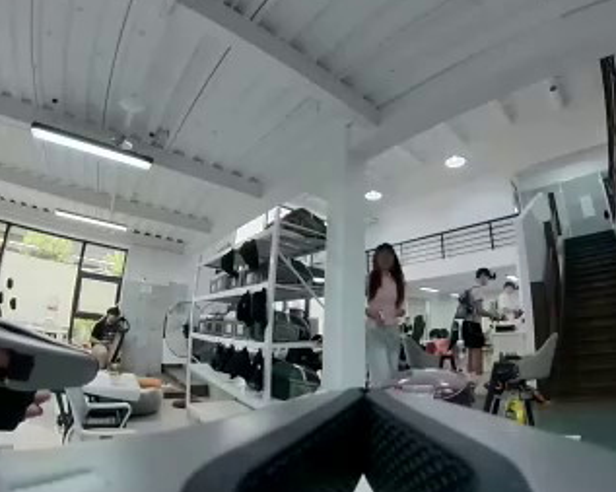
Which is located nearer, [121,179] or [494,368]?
[494,368]

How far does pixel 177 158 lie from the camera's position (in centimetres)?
316.1

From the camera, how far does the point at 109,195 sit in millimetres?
4301

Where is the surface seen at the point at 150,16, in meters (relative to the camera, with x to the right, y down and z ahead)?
(-1.083, -1.450, 1.559)

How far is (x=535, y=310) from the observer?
2442 mm

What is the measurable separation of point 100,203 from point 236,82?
3460mm

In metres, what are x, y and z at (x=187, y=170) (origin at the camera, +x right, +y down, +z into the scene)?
(-1.361, -0.833, 3.210)

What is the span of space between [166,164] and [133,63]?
127.0 centimetres

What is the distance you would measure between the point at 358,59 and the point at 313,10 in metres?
0.466

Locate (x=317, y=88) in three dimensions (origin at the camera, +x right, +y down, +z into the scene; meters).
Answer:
(0.036, -1.084, 1.888)

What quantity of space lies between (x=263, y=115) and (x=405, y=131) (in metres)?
1.239

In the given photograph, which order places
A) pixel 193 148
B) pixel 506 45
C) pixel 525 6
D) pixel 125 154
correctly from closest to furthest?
pixel 525 6
pixel 506 45
pixel 125 154
pixel 193 148

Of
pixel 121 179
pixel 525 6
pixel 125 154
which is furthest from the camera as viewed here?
pixel 121 179

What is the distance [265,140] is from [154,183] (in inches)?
79.80

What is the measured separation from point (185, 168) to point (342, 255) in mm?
2142

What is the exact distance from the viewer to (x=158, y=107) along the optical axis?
2.423m

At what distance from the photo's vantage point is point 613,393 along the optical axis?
179.7cm

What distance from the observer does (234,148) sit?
3.021 metres

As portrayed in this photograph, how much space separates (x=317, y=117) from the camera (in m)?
2.456

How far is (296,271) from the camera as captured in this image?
221.0 centimetres

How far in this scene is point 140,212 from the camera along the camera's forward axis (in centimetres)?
460.8

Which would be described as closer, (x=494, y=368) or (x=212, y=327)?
(x=494, y=368)
